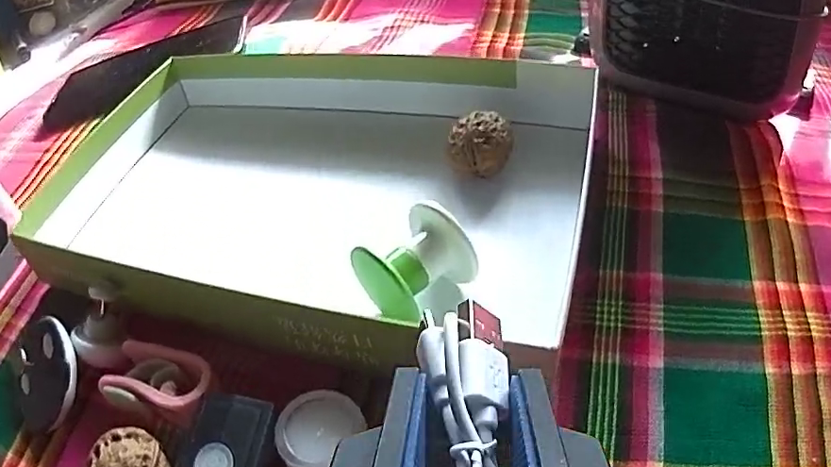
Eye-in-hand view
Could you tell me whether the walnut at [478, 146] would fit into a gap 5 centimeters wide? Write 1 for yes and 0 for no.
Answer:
1
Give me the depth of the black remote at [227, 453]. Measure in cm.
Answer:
14.9 centimeters.
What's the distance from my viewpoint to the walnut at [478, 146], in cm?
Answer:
23.6 centimeters.
